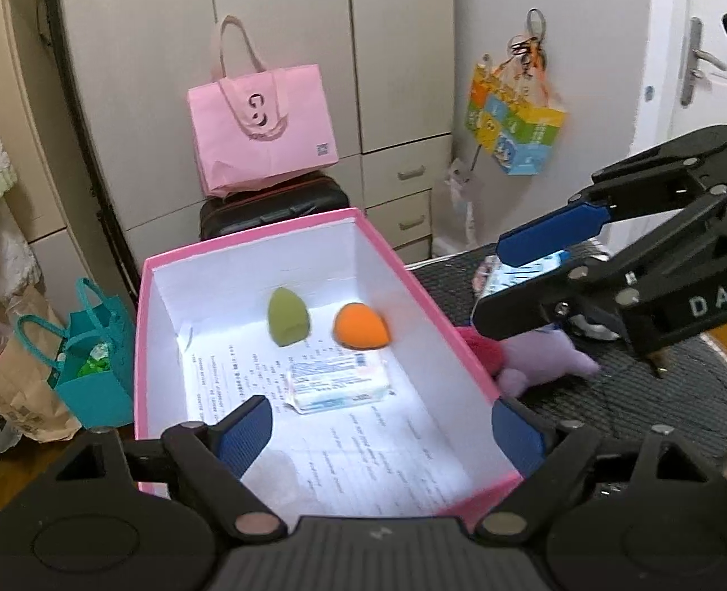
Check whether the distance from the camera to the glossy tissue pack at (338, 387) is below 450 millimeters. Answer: Yes
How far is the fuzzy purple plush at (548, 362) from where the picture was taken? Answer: 336 millimeters
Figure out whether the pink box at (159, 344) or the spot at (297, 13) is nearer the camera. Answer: The pink box at (159, 344)
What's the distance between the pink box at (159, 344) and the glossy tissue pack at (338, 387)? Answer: 157 millimeters
